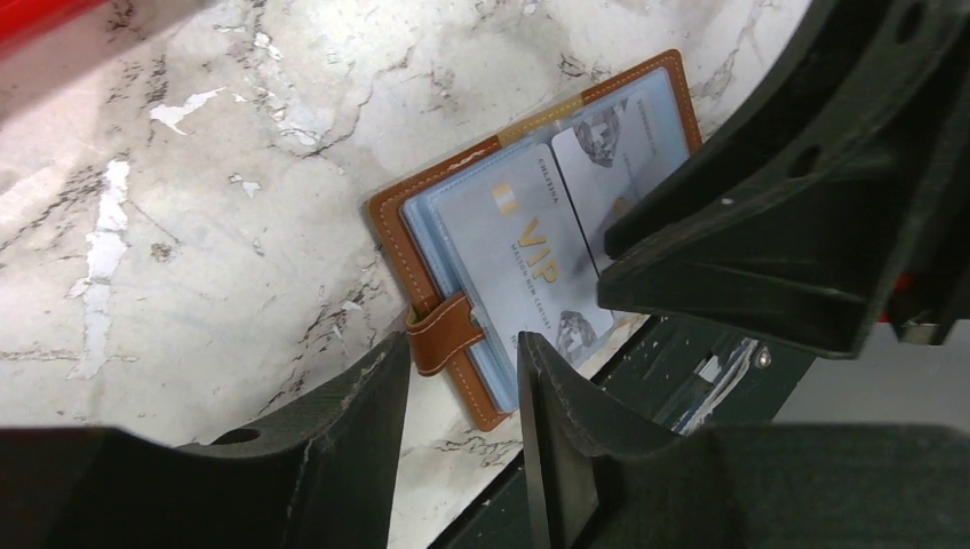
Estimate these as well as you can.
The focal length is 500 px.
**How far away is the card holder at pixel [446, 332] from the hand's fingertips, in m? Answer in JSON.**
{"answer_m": 0.03}

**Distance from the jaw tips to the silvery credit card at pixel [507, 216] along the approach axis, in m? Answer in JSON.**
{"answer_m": 0.06}

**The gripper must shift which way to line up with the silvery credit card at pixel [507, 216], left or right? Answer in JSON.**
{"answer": "right"}

